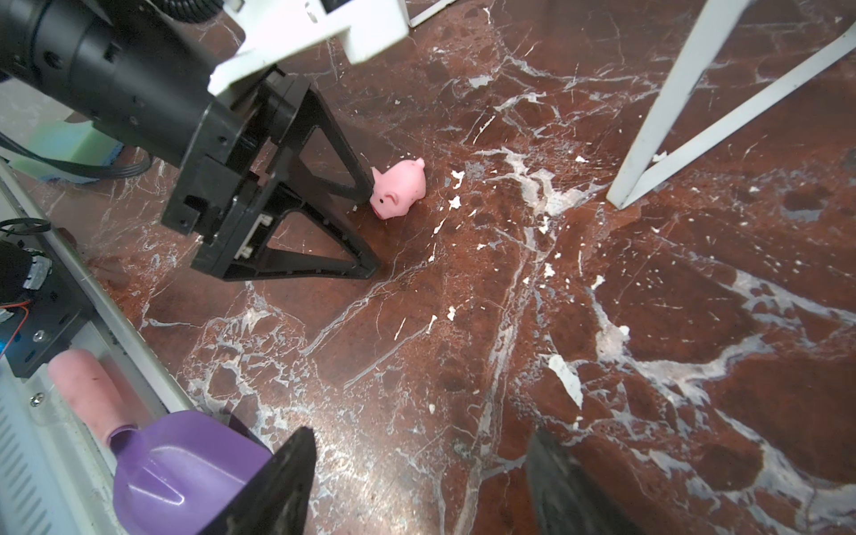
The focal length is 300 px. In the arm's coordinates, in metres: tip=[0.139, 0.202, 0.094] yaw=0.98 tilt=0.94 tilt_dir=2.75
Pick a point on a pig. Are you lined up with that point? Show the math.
Pig: at (399, 190)
Where the gripper would land if lowered straight down: (453, 434)
Error right in the picture ≈ -0.029 m
Error up in the picture ≈ 0.153 m
Picture right, in the arm's axes = (cos(yaw), sin(yaw)) = (cos(0.98), sin(0.98)) = (0.557, 0.830)
Picture up, in the arm's axes = (-sin(yaw), cos(yaw)) = (-0.830, 0.557)
Move = error right · picture right + error up · picture up = -0.029 · (0.557, 0.830) + 0.153 · (-0.830, 0.557) = (-0.143, 0.061) m
Goal = tip + move = (0.139, 0.202) + (-0.143, 0.061) = (-0.004, 0.263) m
Distance to move = √((-0.143)² + 0.061²) = 0.155 m
Lined up (within 0.02 m)? 0.155 ≥ 0.02, so no
